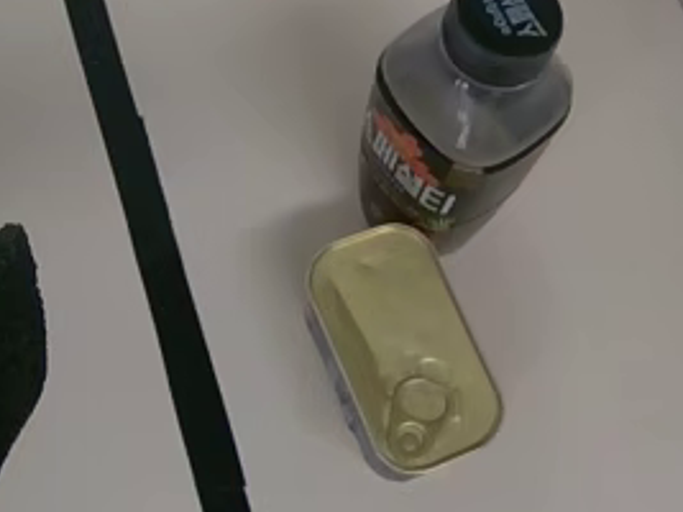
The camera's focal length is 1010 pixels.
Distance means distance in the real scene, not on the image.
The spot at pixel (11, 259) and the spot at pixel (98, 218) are 36 cm apart.
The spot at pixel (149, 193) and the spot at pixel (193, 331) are 7 cm apart.
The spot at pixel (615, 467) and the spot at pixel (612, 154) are 16 cm apart.
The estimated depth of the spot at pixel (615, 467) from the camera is 45 cm.
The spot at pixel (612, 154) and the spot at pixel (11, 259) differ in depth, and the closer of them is the spot at pixel (11, 259).
